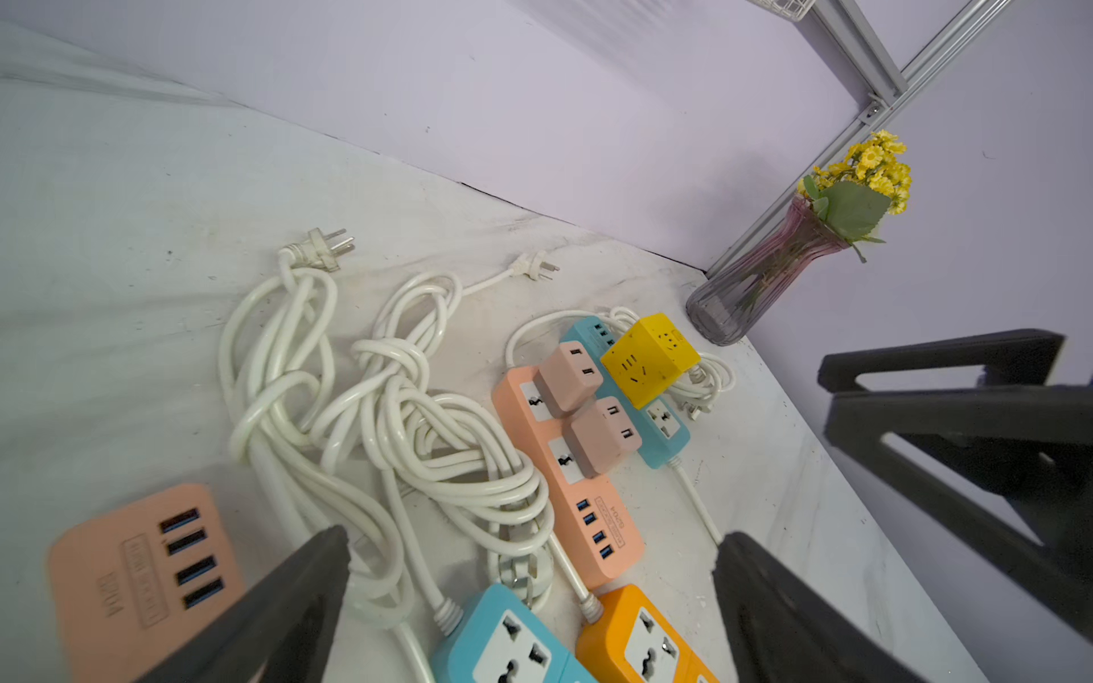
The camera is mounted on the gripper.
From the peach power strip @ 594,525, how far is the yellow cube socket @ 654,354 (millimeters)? about 156 mm
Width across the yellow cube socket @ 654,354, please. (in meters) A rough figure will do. about 0.08 m
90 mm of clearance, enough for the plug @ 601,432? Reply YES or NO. YES
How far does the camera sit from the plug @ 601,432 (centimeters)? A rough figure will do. about 29 cm
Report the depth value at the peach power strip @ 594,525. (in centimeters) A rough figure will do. about 27 cm
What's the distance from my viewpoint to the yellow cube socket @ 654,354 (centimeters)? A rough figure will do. about 36 cm
